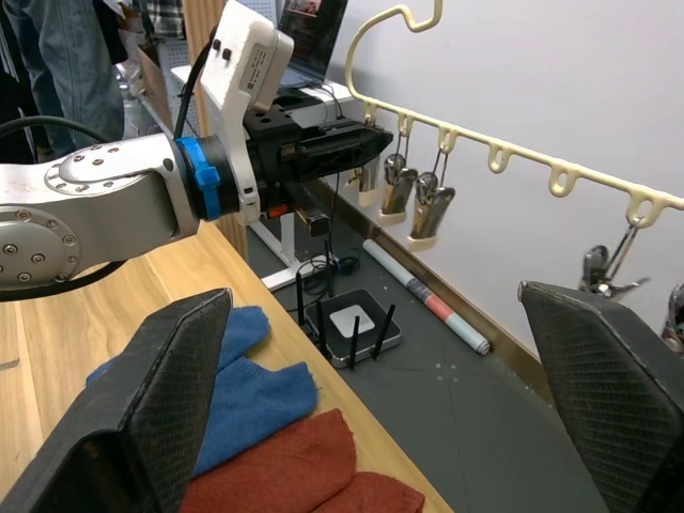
Question: What's the 3D distance point (165, 212) to point (372, 127) in cm? Leave out the unit.
Answer: 14.7

Question: How far off is point (600, 470) from whoever took this picture in cm? Leave out the unit.
Answer: 7.5

Question: Camera distance of point (316, 326) in cm? Leave out the unit.
Answer: 120.3

Question: Which one's nearer, point (281, 456) or point (165, 212)?
Answer: point (165, 212)

Question: For the log: distance between point (281, 456) and point (600, 470) in cm? Leave out the unit.
Answer: 29.0

